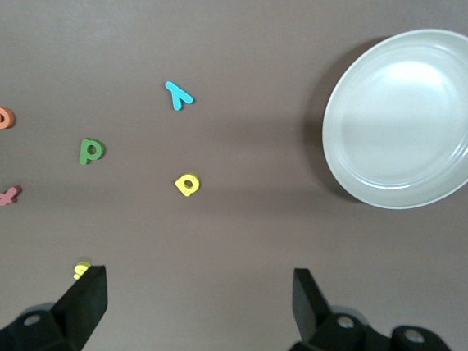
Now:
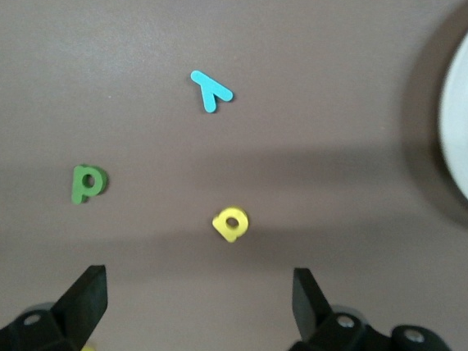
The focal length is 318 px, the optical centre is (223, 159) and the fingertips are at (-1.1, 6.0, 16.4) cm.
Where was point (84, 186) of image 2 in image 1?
[88, 153]
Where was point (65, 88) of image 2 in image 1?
[76, 84]
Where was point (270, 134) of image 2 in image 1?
[217, 127]
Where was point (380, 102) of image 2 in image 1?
[291, 109]
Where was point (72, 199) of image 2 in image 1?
[79, 161]
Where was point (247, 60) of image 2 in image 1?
[204, 76]
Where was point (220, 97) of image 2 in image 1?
[184, 100]
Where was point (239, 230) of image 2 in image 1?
[193, 189]
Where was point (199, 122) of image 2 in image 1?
[169, 116]
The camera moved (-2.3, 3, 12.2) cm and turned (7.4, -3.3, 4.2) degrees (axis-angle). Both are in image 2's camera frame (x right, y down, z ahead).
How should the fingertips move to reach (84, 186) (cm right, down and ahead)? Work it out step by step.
In image 1: (88, 153)
Lens distortion: small
With the camera's turn undone = (88, 153) rotated by (-7.4, 3.3, -4.2) degrees = (110, 203)
Disparity in x = 110 − 84 = 26 px
Pixels from centre = 110 − 223 = -113 px
Depth = (focal length × move right − pixels from centre × move ahead) ÷ disparity = (318 × (-2.3) − (-113) × 12.2) ÷ 26 = (-731.4 − (-1378.6)) ÷ 26 = 647.2 ÷ 26 = 24.9 cm
Right of the camera = (x − centre x) × depth ÷ focal length = (84 − 223) × 24.9 ÷ 318 = -10.9 cm
Down from the camera = (y − centre y) × depth ÷ focal length = (186 − 159) × 24.9 ÷ 318 = 2.1 cm
From the fingertips = (right, down, depth) − fingertips = (-10.9, 2.1, 24.9) − (-1.1, 6.0, 16.4) = (-9.8, -3.9, 8.5) cm
If I closed now, would that point be between the fingertips? no
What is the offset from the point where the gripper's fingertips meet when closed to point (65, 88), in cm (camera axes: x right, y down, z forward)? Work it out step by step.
In image 1: (76, 84)
Lens distortion: small
With the camera's turn undone = (76, 84) rotated by (-7.4, 3.3, -4.2) degrees = (97, 137)
Disparity in y = 137 − 88 = 49 px
Pixels from centre = 137 − 159 = -22 px
Depth = (focal length × move down − pixels from centre × move ahead) ÷ disparity = (318 × 3 − (-22) × 12.2) ÷ 49 = (954 − (-268.4)) ÷ 49 = 1222.4 ÷ 49 = 24.9 cm
Right of the camera = (x − centre x) × depth ÷ focal length = (65 − 223) × 24.9 ÷ 318 = -12.4 cm
Down from the camera = (y − centre y) × depth ÷ focal length = (88 − 159) × 24.9 ÷ 318 = -5.6 cm
From the fingertips = (right, down, depth) − fingertips = (-12.4, -5.6, 24.9) − (-1.1, 6.0, 16.4) = (-11.3, -11.6, 8.5) cm
If I closed now, would that point be between the fingertips? no
